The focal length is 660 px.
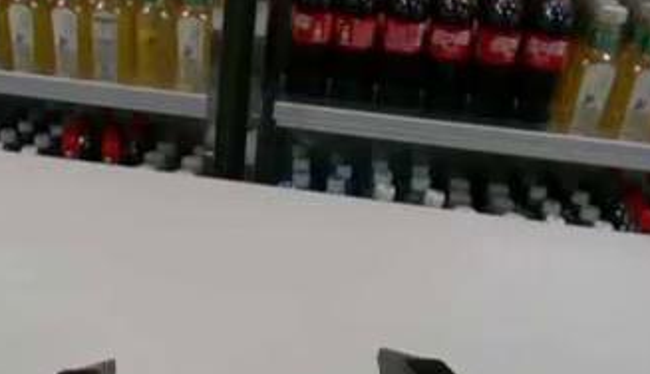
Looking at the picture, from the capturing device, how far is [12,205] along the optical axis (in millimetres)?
488

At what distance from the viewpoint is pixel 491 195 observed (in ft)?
3.998

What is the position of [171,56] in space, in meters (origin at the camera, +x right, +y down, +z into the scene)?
(-0.254, -0.214, 1.076)

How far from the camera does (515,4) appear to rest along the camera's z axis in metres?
1.027

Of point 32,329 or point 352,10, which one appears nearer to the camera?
point 32,329

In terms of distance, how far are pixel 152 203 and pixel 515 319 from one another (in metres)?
0.284

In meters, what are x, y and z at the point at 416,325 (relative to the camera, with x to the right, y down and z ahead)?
(0.056, 0.087, 0.422)

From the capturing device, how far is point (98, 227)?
477 millimetres

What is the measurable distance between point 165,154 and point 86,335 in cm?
88.5

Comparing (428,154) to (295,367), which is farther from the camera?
(428,154)

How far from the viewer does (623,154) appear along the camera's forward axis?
1051 millimetres

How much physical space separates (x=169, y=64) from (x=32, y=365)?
0.811 m

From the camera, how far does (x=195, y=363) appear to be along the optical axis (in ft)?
1.167

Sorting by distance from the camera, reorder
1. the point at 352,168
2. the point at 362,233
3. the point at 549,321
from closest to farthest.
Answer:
the point at 549,321 → the point at 362,233 → the point at 352,168

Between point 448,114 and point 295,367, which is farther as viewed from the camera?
point 448,114

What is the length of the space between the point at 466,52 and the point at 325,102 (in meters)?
0.224

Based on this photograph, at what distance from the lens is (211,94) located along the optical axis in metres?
0.991

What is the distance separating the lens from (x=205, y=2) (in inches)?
41.69

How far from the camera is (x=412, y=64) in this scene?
1.064m

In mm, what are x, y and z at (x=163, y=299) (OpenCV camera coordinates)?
(-103, 71, 407)

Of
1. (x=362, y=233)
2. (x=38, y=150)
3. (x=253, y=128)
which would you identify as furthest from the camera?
(x=38, y=150)

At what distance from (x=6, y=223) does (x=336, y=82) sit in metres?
0.693

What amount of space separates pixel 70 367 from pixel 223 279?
127mm
